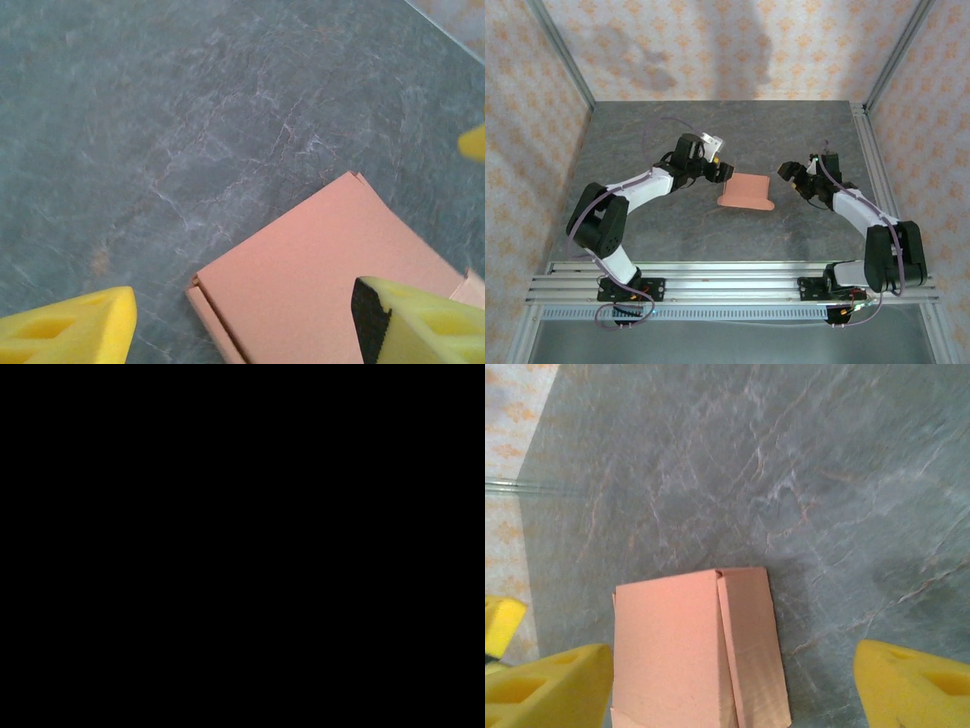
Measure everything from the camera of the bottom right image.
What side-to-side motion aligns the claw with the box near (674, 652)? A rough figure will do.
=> Left: 0.04 meters.
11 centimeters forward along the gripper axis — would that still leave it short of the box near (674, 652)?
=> No.
